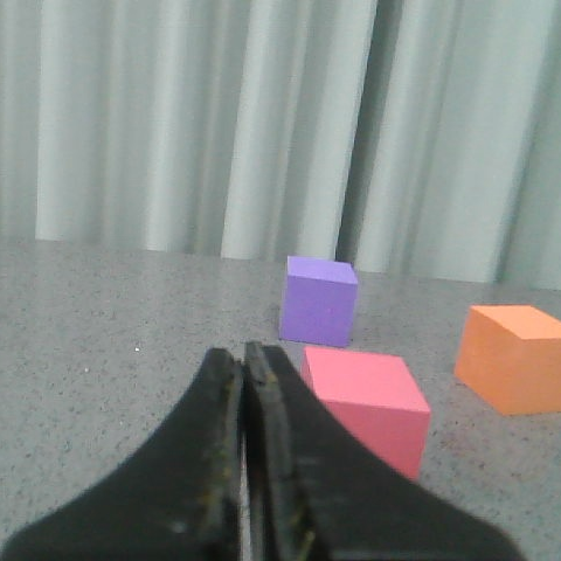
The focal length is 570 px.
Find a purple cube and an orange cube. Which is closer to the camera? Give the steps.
Purple cube: pixel (318, 300), depth ≈ 49.3 cm
Orange cube: pixel (518, 358), depth ≈ 40.9 cm
Depths: 40.9 < 49.3
Closer to the camera: orange cube
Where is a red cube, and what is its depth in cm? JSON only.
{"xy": [369, 407], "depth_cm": 29.4}
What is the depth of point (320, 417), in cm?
8.4
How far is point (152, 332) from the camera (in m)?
0.49
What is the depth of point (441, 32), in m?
0.69
